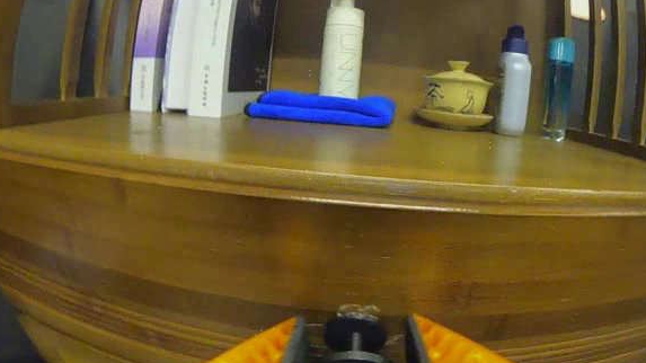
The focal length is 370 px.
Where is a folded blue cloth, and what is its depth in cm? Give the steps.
Position in the image: (323, 108)
Edges: (248, 104), (394, 113)
Size in the image = √((394 - 248)² + (113 - 104)²) = 146 px
True size ≈ 14.0 cm
Distance = focal length · true size / size in the image = 370 · 14.0 / 146 = 35.5 cm
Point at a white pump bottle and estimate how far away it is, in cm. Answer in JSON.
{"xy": [343, 36], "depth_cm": 36.6}
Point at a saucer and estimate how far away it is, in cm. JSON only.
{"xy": [456, 120], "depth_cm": 37.4}
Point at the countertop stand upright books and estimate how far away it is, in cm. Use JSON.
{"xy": [210, 16], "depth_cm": 29.7}
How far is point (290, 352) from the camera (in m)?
0.113
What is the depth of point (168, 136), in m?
0.205
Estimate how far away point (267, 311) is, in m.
0.152
